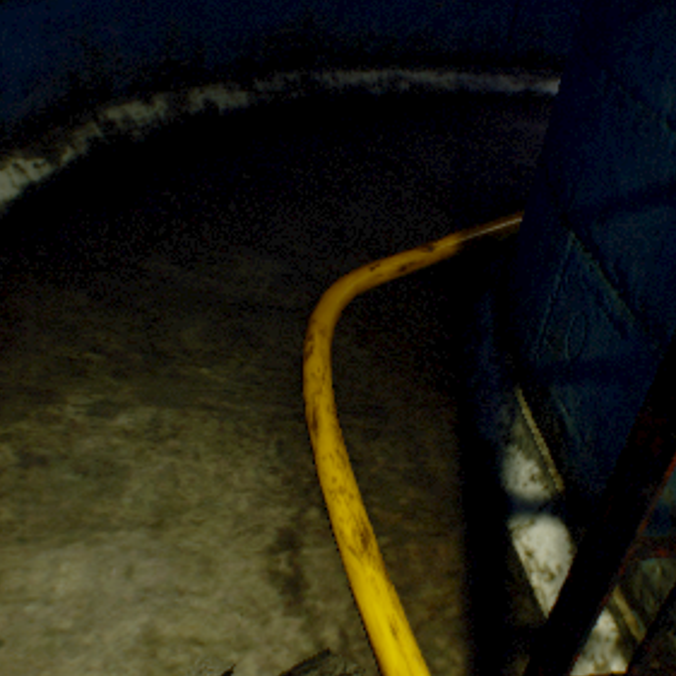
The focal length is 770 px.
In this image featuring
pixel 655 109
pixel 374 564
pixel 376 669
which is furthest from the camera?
pixel 374 564

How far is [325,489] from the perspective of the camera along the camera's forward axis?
172 cm

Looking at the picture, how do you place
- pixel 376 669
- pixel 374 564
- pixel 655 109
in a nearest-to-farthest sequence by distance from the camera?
pixel 655 109 < pixel 376 669 < pixel 374 564

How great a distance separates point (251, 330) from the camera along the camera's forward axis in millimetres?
2267

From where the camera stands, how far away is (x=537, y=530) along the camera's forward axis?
1631mm

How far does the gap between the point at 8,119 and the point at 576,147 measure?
197 centimetres

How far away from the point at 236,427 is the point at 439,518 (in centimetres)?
55

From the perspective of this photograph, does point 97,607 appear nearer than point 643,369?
No

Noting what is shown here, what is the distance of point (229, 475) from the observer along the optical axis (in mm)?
1786

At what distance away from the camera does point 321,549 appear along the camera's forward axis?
1638mm

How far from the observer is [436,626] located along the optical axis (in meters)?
1.51

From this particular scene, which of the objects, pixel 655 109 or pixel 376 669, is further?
pixel 376 669

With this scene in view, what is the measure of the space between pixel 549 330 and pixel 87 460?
1.09 meters

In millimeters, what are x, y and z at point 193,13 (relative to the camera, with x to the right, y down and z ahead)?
(-616, -1411, 3396)

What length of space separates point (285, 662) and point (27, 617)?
48 centimetres

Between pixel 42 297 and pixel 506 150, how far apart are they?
243 centimetres

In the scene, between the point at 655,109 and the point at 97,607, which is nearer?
the point at 655,109

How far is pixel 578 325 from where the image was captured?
1.60 meters

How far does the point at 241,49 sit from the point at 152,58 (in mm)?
525

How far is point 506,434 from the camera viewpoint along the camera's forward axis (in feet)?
6.09

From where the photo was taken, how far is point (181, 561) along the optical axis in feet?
5.17

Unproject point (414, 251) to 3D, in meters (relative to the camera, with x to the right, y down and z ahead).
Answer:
(0.27, -0.30, 2.65)

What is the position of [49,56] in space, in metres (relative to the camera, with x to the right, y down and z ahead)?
(-1.02, -1.00, 2.82)
